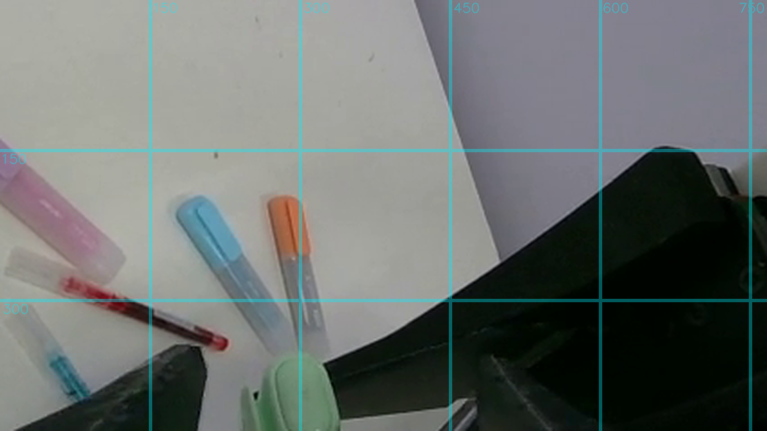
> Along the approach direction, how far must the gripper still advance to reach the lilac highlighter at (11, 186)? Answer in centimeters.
17.5 centimeters
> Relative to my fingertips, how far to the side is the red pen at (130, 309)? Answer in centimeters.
12.5 centimeters left
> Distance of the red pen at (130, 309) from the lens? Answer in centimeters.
39.4 centimeters
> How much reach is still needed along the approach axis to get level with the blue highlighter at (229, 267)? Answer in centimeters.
21.5 centimeters
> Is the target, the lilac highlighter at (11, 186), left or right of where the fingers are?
left
